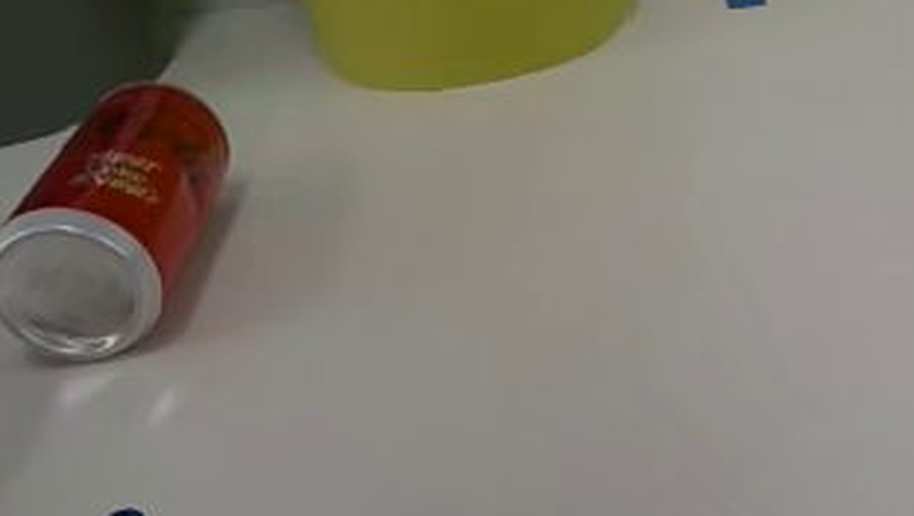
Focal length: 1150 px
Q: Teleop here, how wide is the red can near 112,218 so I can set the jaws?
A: 5.3cm.
